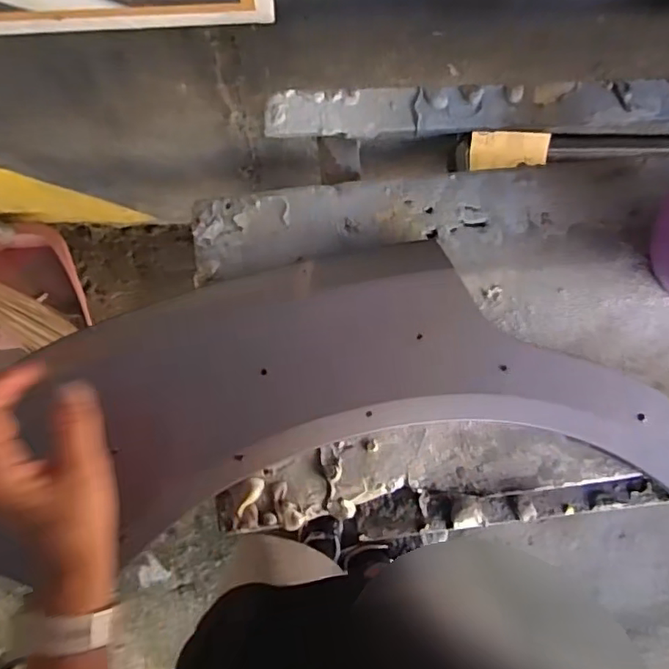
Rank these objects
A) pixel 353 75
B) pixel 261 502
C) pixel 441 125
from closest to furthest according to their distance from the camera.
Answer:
pixel 261 502
pixel 441 125
pixel 353 75

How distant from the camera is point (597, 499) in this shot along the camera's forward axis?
1.937 ft

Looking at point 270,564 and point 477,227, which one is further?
point 270,564

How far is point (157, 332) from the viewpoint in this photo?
1.858 ft

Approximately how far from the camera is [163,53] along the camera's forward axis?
2.453 feet

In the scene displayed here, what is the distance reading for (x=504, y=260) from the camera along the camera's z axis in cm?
57.6

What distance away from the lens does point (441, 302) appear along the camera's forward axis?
55.7 centimetres

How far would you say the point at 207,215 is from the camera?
0.567 metres

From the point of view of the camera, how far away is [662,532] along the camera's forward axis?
144.7 centimetres

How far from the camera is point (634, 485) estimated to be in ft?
1.956

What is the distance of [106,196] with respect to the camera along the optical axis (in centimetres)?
122.1

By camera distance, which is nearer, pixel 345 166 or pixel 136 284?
pixel 345 166

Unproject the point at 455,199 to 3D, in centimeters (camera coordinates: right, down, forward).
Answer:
(12.3, -13.5, 58.1)

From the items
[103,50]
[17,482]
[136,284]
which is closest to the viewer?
[17,482]

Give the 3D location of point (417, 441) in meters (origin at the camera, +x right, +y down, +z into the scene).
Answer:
(0.080, 0.104, 0.552)

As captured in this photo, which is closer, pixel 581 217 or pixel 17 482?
pixel 17 482

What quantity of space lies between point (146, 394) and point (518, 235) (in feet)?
1.324

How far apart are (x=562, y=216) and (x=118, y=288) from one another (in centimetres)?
115.3

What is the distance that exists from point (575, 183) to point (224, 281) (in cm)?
37.4

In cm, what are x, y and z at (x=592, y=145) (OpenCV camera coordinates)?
(48.2, -35.1, 106.9)

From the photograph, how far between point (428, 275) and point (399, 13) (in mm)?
358

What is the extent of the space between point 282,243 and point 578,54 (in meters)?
0.526

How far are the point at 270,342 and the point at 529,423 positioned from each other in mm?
271
